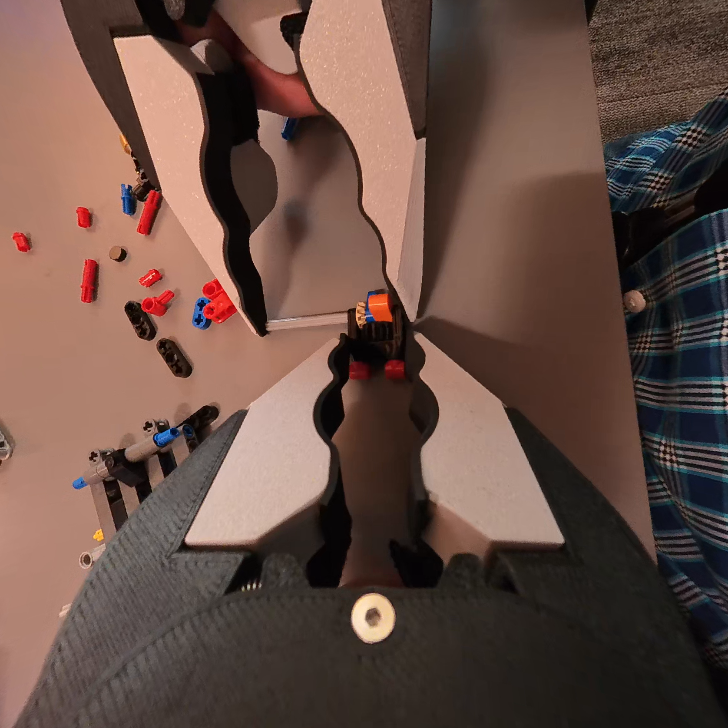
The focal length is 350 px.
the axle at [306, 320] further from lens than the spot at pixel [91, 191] Nope.
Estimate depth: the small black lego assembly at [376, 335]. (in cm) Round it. 15 centimetres.
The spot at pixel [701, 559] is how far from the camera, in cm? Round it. 12 centimetres.
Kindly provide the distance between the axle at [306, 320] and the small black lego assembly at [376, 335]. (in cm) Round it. 4 centimetres.
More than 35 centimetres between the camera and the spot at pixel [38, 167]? Nope.
